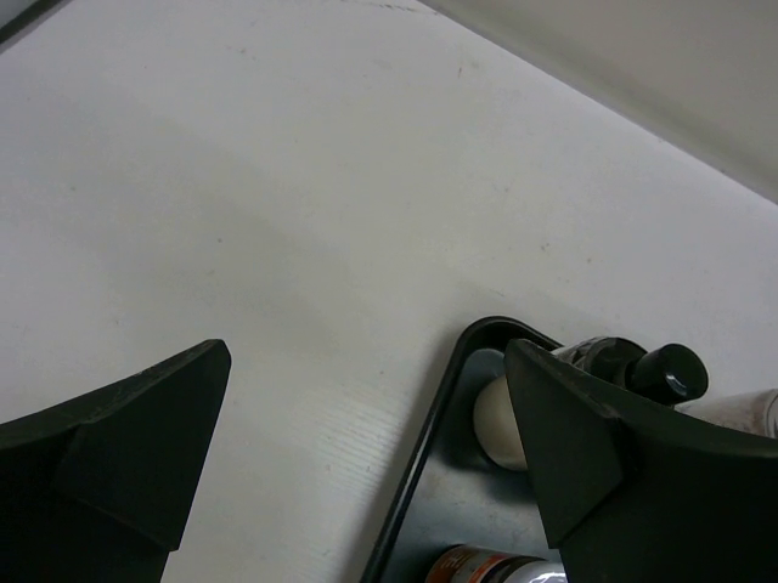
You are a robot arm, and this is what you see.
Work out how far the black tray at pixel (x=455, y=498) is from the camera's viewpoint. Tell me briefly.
Its depth is about 11.6 inches.
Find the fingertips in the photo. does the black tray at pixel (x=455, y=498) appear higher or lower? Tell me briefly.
In the photo, the black tray at pixel (x=455, y=498) appears lower than the fingertips.
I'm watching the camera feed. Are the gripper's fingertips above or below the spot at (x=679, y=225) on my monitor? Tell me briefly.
The gripper's fingertips appear below the spot at (x=679, y=225) in the picture.
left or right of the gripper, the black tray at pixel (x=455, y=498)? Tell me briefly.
Confirmed: right.
